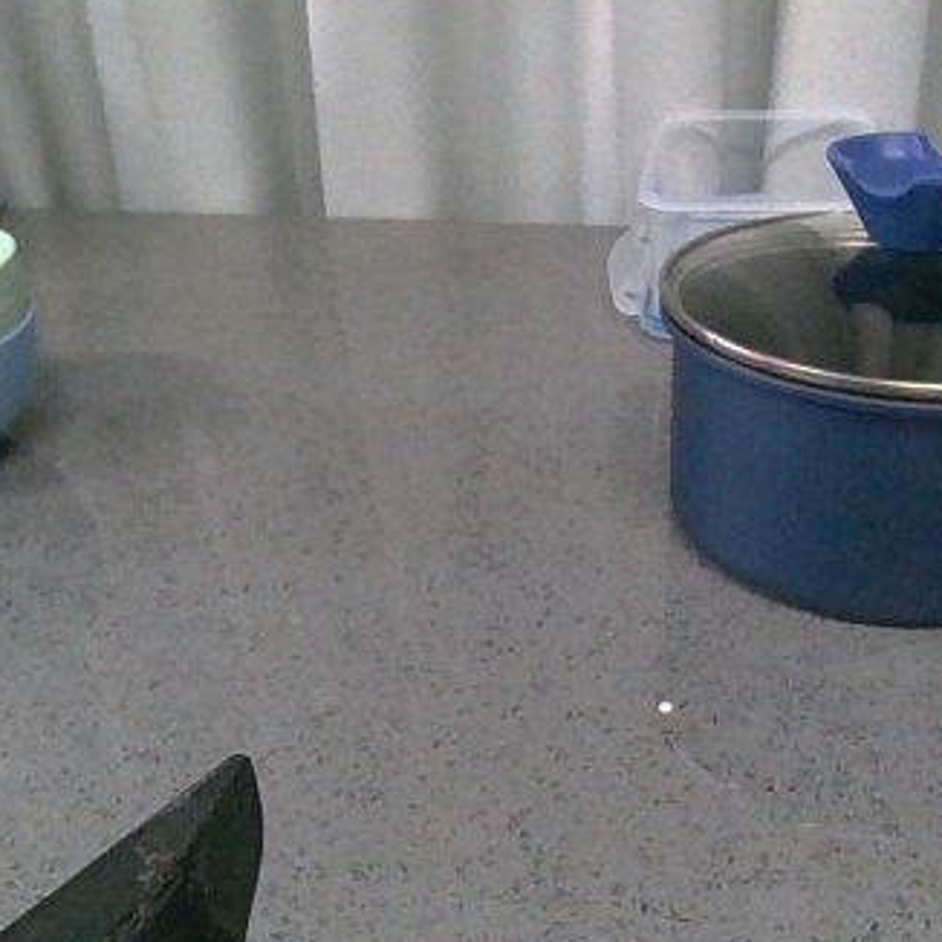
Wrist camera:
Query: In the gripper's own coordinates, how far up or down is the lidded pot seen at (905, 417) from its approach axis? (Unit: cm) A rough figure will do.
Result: down: 7
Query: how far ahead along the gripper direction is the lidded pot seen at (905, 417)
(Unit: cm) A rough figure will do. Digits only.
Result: 23
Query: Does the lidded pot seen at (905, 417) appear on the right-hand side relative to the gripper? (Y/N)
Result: Y.
